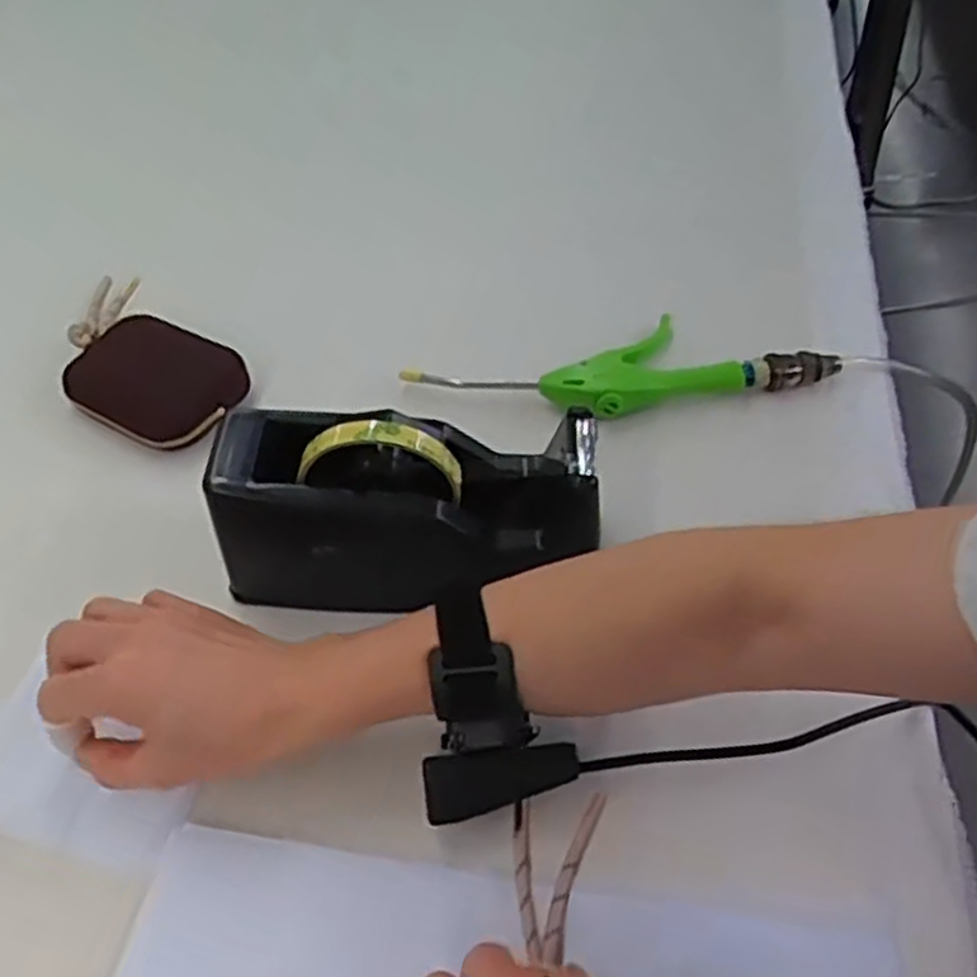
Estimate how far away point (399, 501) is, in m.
0.439
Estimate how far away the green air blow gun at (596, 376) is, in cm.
59.4
